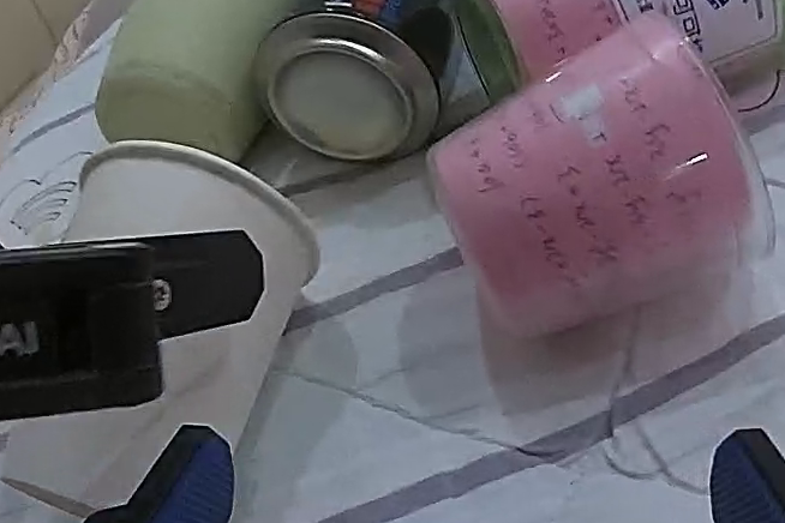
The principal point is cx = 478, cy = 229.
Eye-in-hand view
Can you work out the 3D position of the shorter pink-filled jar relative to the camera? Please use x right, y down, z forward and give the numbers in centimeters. (3.0, -1.3, 15.4)
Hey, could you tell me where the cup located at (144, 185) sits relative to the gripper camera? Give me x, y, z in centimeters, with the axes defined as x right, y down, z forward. (-7.7, -1.5, 16.4)
